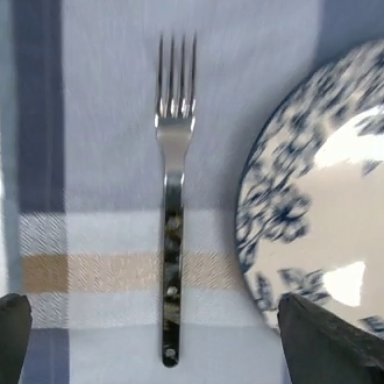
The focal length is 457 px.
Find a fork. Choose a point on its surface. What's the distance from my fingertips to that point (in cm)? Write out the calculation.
Where the fingertips would meet: at (153, 300), depth ~ 14.9 cm
Fork: at (171, 257), depth ~ 30.0 cm
Forward = object depth - fingertip depth = 30.0 - 14.9 = 15.1 cm
Right of the fingertips ~ 0.6 cm
Down from the fingertips ~ -1.2 cm
Total distance = sqrt(forward**2 + right**2 + down**2) = sqrt(15.1**2 + 0.6**2 + (-1.2)**2) = 15.2 cm
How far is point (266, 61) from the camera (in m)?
0.275
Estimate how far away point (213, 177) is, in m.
0.290
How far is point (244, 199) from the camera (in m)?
0.282
